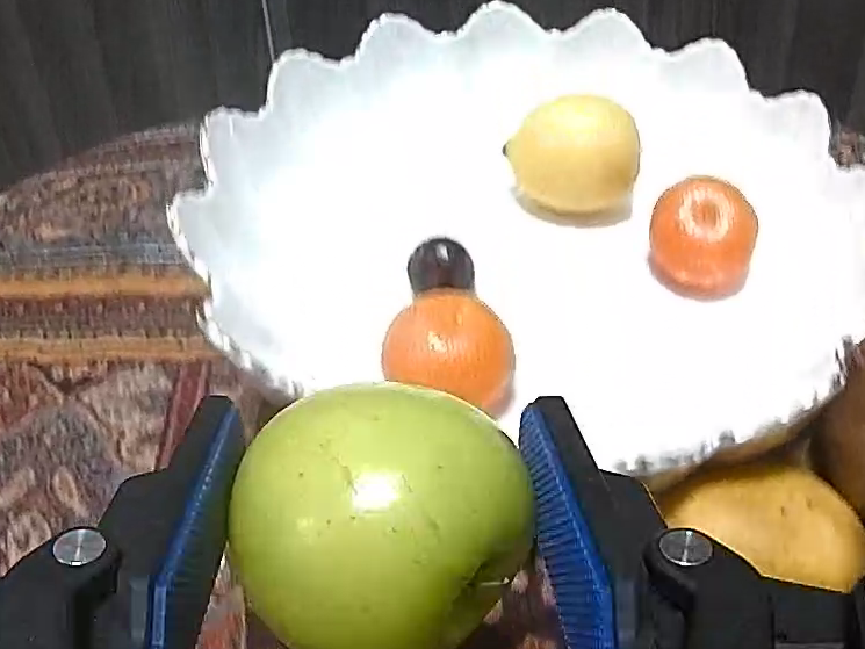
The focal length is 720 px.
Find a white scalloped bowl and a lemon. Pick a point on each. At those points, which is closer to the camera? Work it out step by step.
White scalloped bowl: pixel (366, 157), depth ≈ 35.8 cm
Lemon: pixel (572, 151), depth ≈ 30.4 cm
Comparison: 30.4 < 35.8
Closer: lemon
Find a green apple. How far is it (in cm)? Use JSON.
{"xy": [379, 513], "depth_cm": 8.7}
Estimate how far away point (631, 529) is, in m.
0.08
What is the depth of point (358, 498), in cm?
8.8
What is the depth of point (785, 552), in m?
0.17
